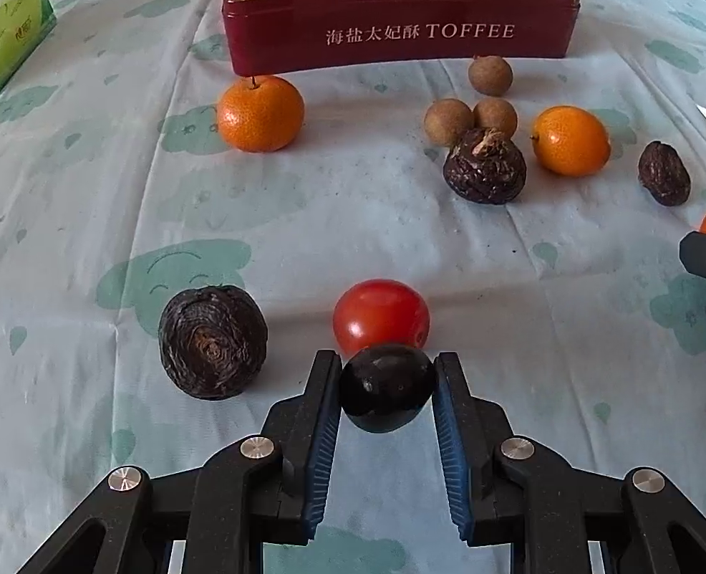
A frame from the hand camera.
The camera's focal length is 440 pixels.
### What is the true 3D distance from the point at x=468, y=518 to the point at x=241, y=85?
192 millimetres.

### Can you estimate how far the point at x=268, y=122 is from the point at x=414, y=538?
174 millimetres.

### I need to know which is nearer the camera, the point at x=607, y=399 or the point at x=276, y=269.
The point at x=607, y=399.

